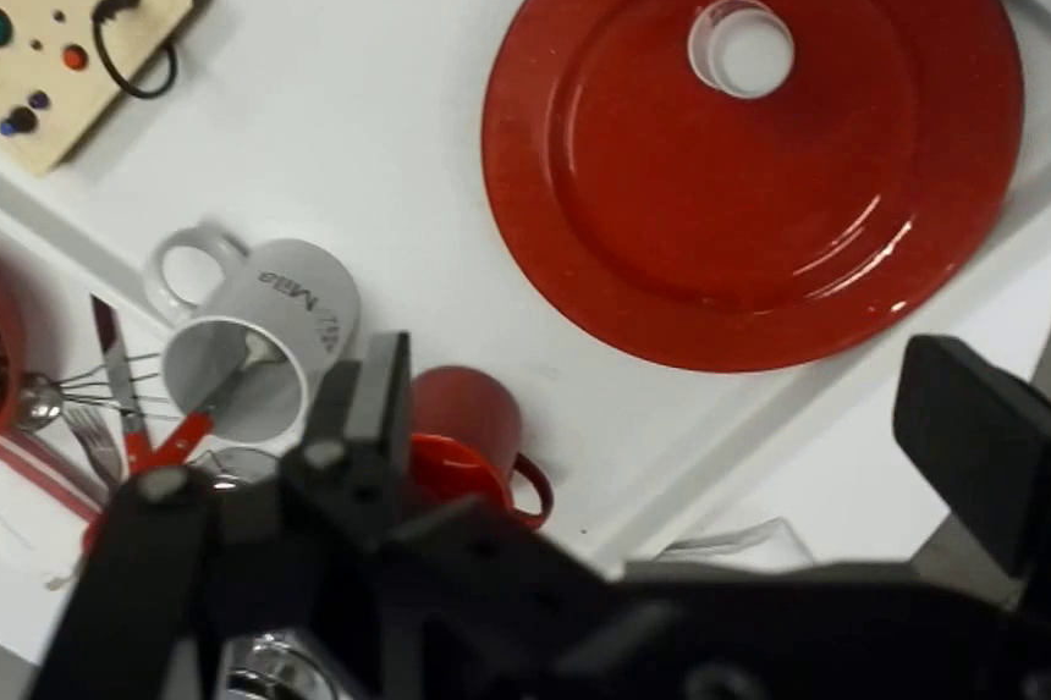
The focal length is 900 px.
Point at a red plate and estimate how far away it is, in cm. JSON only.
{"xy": [732, 231], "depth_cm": 48.4}
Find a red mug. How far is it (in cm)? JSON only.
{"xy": [466, 423], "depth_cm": 49.8}
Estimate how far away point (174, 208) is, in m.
0.54
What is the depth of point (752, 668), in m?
0.08
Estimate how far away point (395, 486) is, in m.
0.11
